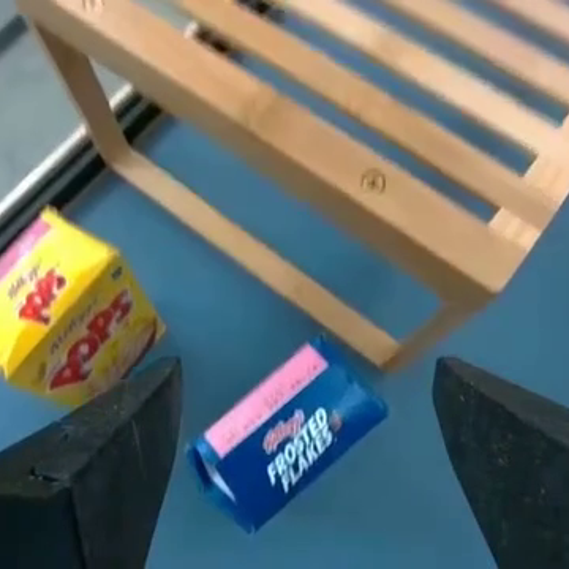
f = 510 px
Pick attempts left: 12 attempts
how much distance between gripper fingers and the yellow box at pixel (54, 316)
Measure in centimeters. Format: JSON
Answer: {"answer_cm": 14}
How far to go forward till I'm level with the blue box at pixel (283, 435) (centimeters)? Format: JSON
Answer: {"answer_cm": 6}
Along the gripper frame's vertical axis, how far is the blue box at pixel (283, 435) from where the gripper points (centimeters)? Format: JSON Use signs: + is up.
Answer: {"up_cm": -6}
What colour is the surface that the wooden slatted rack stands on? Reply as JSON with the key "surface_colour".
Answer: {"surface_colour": "blue"}
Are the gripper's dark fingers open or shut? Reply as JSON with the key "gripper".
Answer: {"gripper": "open"}
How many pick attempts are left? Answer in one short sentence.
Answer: There are 12 attempts left.
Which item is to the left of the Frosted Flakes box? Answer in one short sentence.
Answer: The yellow Pops box is to the left of the Frosted Flakes box.
